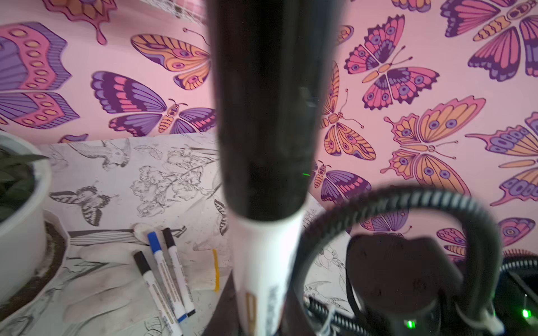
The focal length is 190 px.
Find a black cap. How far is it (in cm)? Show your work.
Location: (139, 257)
Endpoints: (136, 252), (146, 272)
Apparent span = √((146 − 136)² + (272 − 252)²) = 22 px
Physical span ≈ 3.3 cm
Depth = focal length × physical span ÷ apparent span = 190 × 3.3 ÷ 22 = 28.5 cm
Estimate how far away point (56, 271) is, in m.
0.252
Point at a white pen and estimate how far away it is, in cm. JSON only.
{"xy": [169, 238], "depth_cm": 33.4}
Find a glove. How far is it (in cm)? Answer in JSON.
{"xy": [107, 298], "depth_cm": 25.8}
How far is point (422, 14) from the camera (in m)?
0.479
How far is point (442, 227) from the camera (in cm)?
52.4
